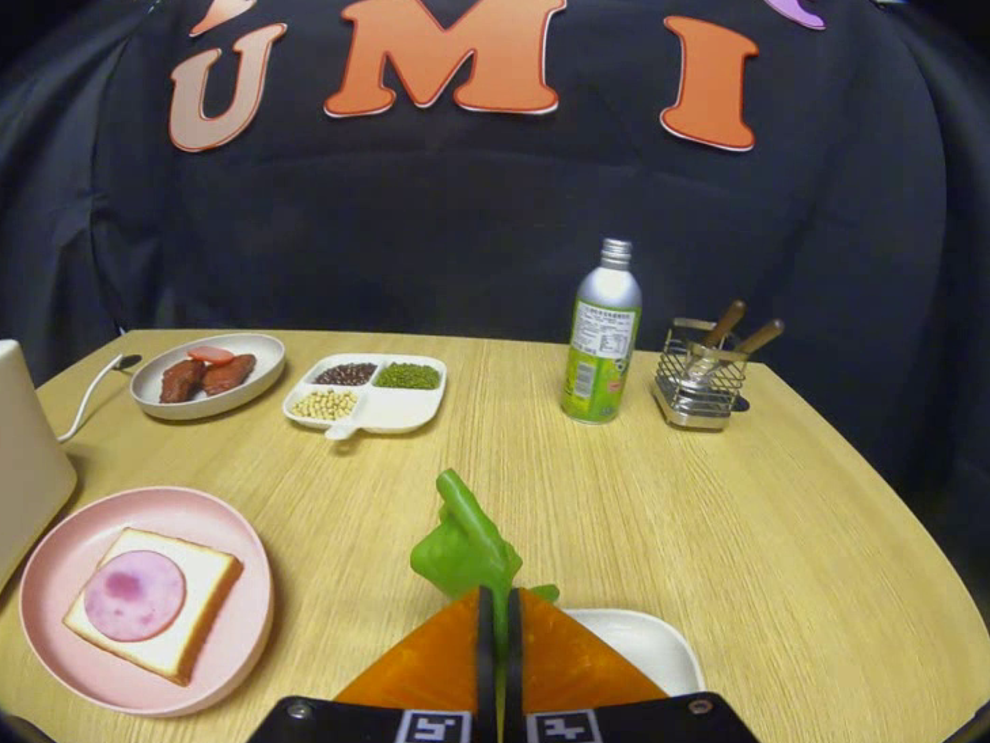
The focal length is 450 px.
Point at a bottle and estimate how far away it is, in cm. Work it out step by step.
Position in the image: (602, 333)
Edge pixels: (572, 327), (636, 336)
Size in the image = √((636 − 572)² + (336 − 327)²) = 65 px
Actual size ≈ 6.5 cm
Distance = focal length × actual size ÷ size in the image = 450 × 6.5 ÷ 65 = 45.0 cm
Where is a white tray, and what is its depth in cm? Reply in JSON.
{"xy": [653, 645], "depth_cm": 20.8}
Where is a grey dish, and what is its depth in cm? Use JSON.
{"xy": [207, 375], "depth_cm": 47.1}
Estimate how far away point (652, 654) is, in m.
0.204
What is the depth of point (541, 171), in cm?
58.6
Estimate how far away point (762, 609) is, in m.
0.239
